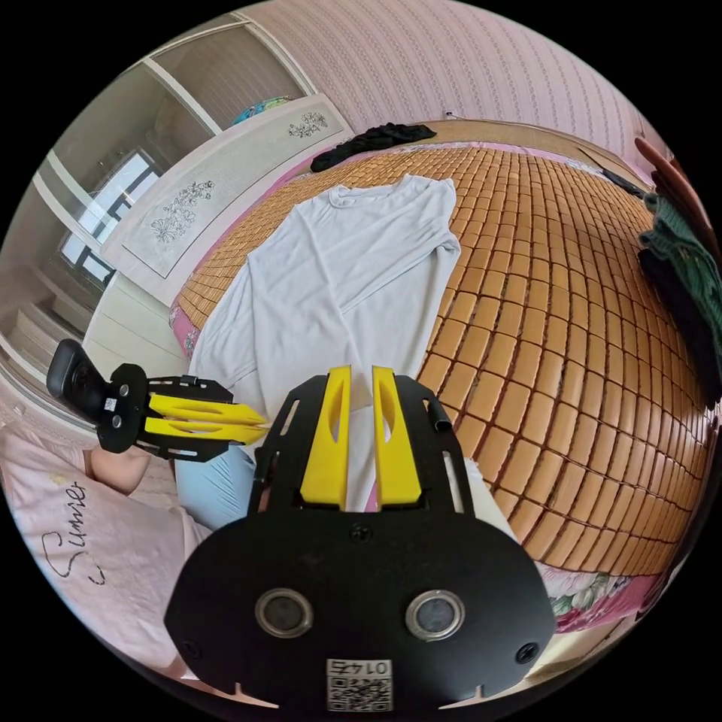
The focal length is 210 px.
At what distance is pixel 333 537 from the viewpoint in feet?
0.139

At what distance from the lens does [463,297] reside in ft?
0.653

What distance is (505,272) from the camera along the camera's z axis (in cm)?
18.9

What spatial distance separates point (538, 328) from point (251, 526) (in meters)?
0.235

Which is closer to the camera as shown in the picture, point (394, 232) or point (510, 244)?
point (510, 244)

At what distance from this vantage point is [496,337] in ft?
0.551

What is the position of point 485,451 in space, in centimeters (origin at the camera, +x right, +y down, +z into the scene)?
(9.4, 6.4, 13.8)

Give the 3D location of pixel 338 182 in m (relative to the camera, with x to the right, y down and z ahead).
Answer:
(-0.071, -0.560, 0.494)

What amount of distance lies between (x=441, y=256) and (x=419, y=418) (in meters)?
0.220

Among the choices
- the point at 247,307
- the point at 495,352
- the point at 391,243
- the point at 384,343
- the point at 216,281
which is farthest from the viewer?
the point at 216,281

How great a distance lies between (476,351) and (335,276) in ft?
0.660

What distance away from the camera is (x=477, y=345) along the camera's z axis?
17.3cm

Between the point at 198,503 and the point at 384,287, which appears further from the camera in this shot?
the point at 198,503

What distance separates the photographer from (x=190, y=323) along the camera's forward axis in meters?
0.498

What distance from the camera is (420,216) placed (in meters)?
0.278

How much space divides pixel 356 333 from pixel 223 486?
40.2cm

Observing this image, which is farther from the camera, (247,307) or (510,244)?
(247,307)

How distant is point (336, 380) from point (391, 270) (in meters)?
0.186

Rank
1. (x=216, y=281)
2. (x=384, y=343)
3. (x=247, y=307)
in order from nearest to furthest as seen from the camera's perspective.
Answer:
(x=384, y=343)
(x=247, y=307)
(x=216, y=281)

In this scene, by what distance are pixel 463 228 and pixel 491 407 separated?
0.843ft

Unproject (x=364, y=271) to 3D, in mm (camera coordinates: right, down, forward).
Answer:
(3, -123, 255)

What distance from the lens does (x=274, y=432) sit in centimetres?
7.6

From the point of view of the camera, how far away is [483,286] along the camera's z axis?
19.4cm
